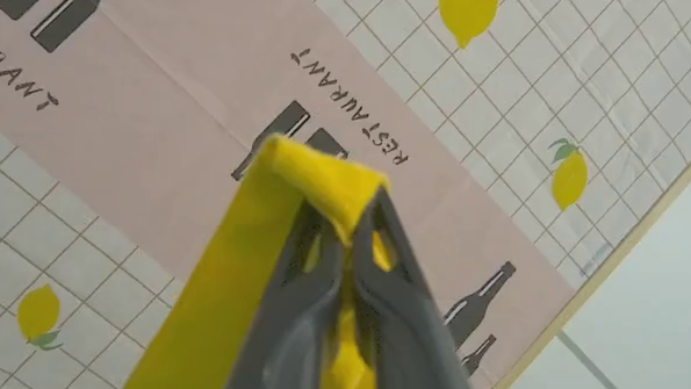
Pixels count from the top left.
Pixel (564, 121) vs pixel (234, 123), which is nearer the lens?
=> Pixel (234, 123).
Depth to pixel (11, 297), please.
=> 554 millimetres.
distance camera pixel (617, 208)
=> 841 millimetres.
